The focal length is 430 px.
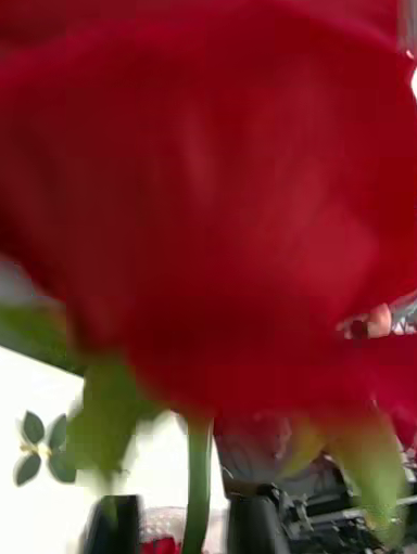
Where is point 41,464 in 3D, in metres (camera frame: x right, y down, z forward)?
(-0.215, 0.243, 0.526)

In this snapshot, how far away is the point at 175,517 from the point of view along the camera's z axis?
61.2 centimetres

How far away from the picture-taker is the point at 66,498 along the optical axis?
1.774ft

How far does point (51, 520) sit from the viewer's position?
1.657 feet

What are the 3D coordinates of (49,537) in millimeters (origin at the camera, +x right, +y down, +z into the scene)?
(-194, 319, 493)

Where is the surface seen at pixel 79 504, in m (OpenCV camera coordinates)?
(-0.175, 0.312, 0.557)

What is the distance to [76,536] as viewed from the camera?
52.9cm

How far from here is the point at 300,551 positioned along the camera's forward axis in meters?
0.91

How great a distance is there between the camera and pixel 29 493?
1.621ft

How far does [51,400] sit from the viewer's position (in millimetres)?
590

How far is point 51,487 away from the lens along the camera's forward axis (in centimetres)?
52.6

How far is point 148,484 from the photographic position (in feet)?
2.33
